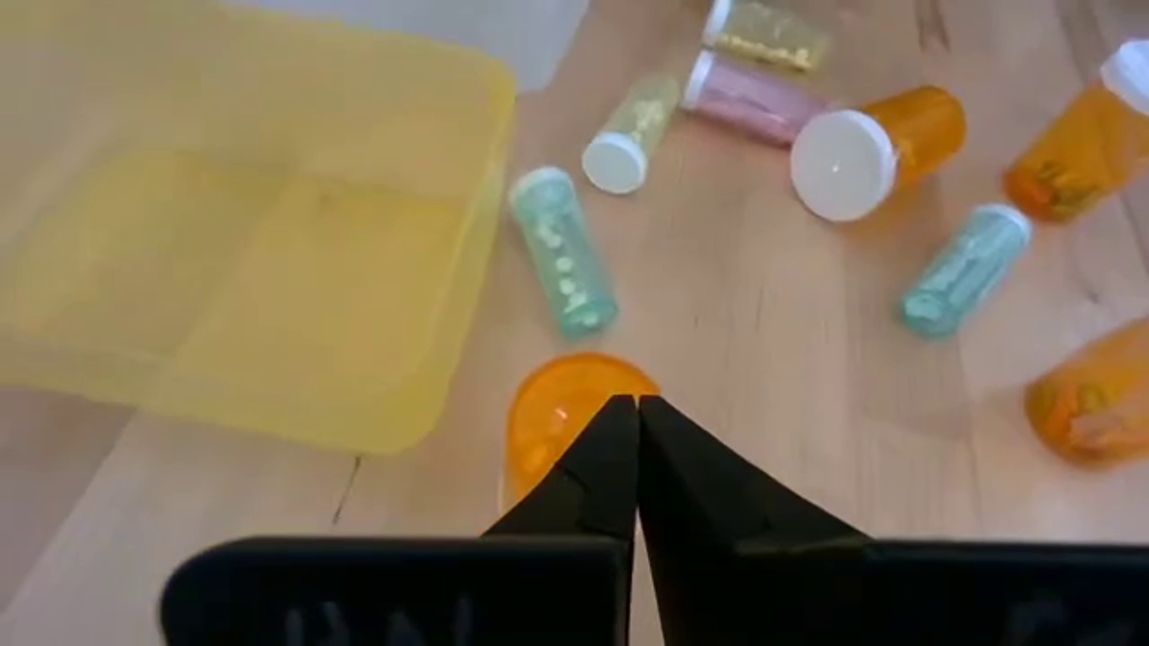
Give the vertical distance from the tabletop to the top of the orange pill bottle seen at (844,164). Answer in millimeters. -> 47 mm
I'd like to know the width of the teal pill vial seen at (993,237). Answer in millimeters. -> 25 mm
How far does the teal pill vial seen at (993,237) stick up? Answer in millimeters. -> 26 mm
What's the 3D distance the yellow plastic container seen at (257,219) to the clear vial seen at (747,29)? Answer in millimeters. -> 272 mm
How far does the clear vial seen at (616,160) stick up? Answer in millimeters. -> 24 mm
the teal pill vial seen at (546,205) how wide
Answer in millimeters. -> 23 mm
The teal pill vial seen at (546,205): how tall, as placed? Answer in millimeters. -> 24 mm
